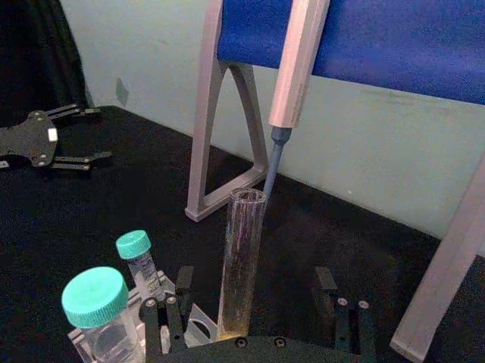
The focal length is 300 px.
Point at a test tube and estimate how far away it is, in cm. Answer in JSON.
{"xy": [246, 203], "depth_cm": 13.7}
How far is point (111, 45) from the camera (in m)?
0.711
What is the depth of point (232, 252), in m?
0.150
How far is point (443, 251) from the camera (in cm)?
21.6
